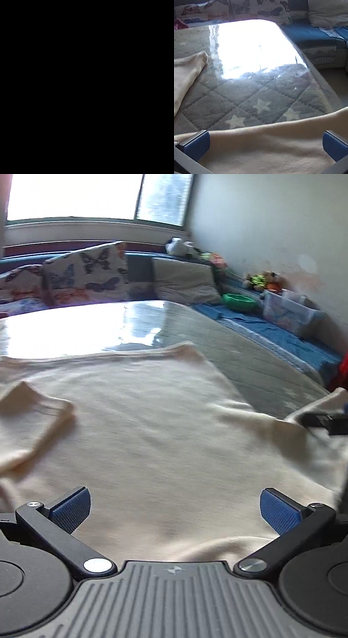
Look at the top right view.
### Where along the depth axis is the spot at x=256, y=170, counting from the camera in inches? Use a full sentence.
The camera's distance to the spot at x=256, y=170 comes out to 5.6 inches.

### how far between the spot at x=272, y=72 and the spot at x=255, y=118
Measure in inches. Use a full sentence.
Measured point to point, the spot at x=272, y=72 and the spot at x=255, y=118 are 4.2 inches apart.

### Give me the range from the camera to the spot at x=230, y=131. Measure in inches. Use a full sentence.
Along the camera's viewing axis, the spot at x=230, y=131 is 6.7 inches out.

